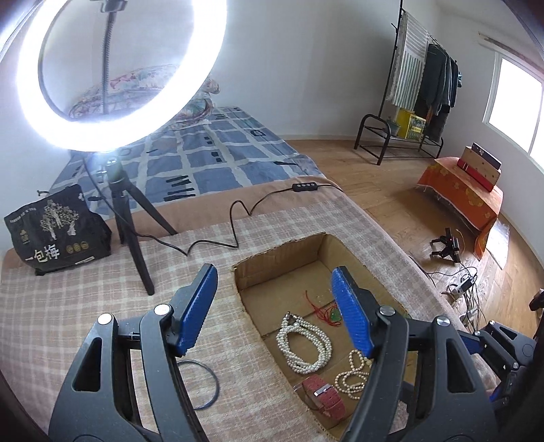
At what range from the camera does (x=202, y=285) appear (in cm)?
9.2

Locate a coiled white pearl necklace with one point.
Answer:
(302,347)

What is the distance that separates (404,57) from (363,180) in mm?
1177

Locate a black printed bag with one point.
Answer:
[57, 231]

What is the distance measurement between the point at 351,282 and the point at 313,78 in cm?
176.2

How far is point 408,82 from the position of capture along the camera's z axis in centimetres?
127.7

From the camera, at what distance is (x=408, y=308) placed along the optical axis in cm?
28.0

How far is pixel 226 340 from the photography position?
234 mm

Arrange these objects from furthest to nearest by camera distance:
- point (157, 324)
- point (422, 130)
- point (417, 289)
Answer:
point (422, 130)
point (417, 289)
point (157, 324)

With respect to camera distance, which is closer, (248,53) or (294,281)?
(294,281)

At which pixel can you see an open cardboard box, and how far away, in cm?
(278, 255), 29.6 cm

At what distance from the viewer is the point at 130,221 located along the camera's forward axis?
0.241m

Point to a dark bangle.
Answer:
(207, 381)

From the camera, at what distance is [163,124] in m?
0.197

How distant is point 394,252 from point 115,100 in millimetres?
514

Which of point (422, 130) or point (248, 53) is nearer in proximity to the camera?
point (248, 53)

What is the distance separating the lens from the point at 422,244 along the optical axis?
895mm

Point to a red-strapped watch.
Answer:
[323,396]

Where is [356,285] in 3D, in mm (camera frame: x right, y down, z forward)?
(41, 35, 92)

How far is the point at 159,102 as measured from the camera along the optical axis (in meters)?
0.174

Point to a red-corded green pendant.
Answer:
(335, 315)

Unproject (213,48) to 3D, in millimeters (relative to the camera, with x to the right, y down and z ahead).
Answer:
(-60, -166, 154)

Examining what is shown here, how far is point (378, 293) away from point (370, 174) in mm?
1363
